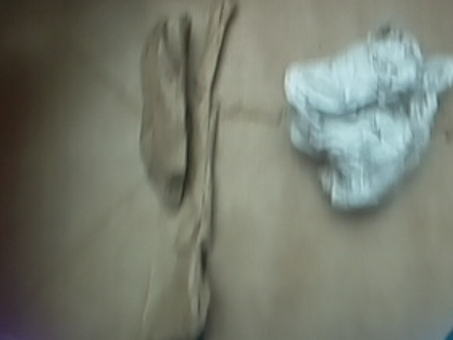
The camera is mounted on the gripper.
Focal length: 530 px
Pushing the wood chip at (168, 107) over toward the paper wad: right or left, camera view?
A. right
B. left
A. right
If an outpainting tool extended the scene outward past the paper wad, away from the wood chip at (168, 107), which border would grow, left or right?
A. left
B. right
B. right
